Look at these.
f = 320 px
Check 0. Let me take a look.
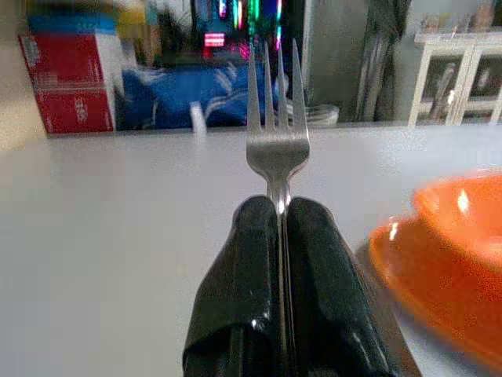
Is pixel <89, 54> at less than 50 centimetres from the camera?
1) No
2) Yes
1)
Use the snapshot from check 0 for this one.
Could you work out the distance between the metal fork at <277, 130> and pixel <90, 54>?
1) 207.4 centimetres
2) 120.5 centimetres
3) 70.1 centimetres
3)
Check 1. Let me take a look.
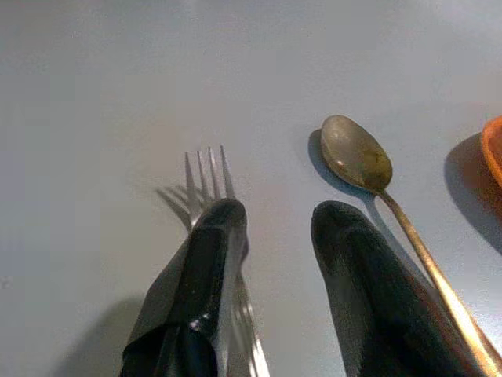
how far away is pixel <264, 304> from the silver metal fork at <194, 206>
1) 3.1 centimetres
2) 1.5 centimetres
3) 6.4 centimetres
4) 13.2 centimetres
3)
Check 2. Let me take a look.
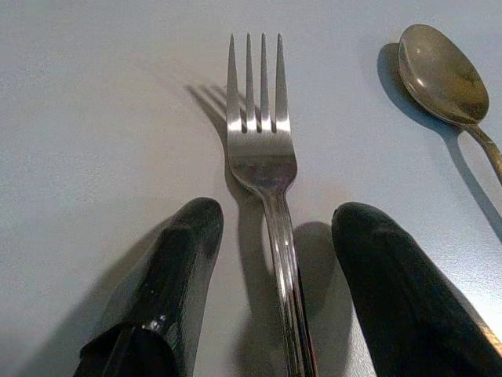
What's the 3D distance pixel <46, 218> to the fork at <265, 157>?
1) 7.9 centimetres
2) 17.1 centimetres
1)
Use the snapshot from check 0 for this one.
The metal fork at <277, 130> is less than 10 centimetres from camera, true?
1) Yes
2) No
2)
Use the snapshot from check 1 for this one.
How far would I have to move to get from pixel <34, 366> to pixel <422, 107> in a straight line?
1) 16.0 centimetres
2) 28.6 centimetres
2)
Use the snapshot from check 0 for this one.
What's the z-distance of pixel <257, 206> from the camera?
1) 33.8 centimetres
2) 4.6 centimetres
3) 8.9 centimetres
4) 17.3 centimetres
3)
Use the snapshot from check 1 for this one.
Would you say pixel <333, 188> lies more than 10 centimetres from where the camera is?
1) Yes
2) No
1)
